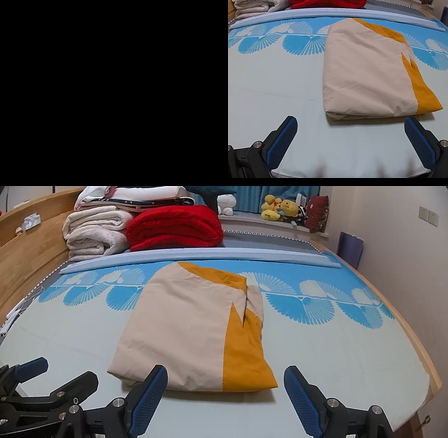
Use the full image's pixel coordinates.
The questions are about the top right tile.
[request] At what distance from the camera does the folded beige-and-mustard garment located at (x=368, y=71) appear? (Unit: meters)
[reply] ~0.298m
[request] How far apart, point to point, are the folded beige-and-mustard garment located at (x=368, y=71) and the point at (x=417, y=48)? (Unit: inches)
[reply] ~16.3in
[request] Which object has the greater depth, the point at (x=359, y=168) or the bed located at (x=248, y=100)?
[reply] The bed located at (x=248, y=100)
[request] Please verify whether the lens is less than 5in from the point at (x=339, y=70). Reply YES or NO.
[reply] NO
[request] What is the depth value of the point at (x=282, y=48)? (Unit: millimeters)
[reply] ~474mm
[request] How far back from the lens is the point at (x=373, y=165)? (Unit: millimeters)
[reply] ~229mm
